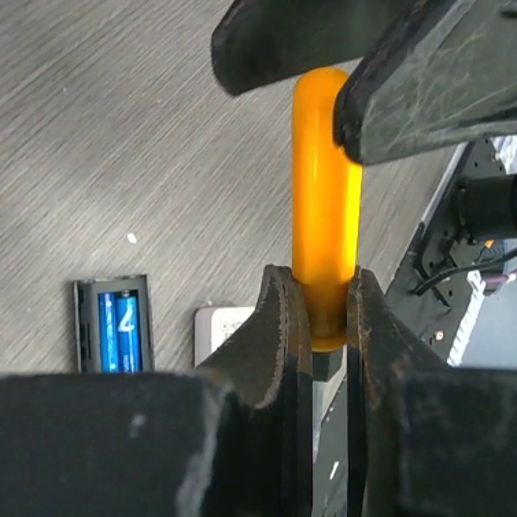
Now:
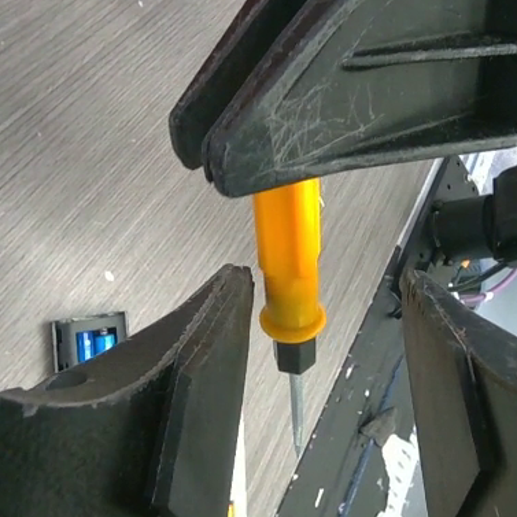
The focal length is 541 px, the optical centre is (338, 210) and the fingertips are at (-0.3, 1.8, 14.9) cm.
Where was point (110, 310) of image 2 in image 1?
[132, 273]
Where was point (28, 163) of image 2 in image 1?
[53, 119]
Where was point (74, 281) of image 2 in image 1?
[97, 242]
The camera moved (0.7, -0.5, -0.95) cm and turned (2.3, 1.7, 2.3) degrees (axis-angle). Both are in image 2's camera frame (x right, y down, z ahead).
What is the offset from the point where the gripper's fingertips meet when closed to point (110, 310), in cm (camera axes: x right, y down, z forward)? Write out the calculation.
In image 1: (132, 273)
Lens distortion: small
Without the rotation = (132, 273) rotated by (-2.3, -1.7, -2.3) degrees = (115, 305)
Disparity in x = 115 - 110 = 5 px, too small to triangulate
Estimated depth: about 29.5 cm
Right of the camera: about -12.6 cm
Down from the camera: about 5.5 cm
Offset = (right, down, depth) - fingertips = (-12.6, 5.5, 29.5) - (-0.3, 1.8, 14.9) = (-12.3, 3.7, 14.6) cm
Between the fingers? no
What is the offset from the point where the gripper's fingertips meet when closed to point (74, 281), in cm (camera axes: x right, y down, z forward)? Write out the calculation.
In image 1: (97, 242)
Lens distortion: small
Without the rotation = (97, 242) rotated by (-2.3, -1.7, -2.3) degrees = (79, 275)
Disparity in y = 275 - 281 = -6 px, too small to triangulate
Estimated depth: about 28.2 cm
Right of the camera: about -13.9 cm
Down from the camera: about 3.8 cm
Offset = (right, down, depth) - fingertips = (-13.9, 3.8, 28.2) - (-0.3, 1.8, 14.9) = (-13.6, 2.0, 13.3) cm
Between the fingers? no
